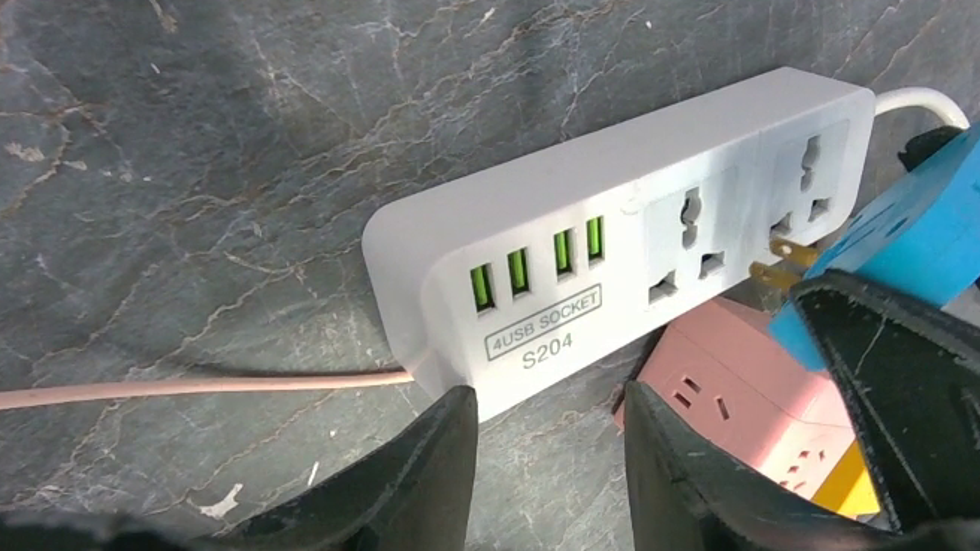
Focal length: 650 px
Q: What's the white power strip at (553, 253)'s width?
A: 5.5 centimeters
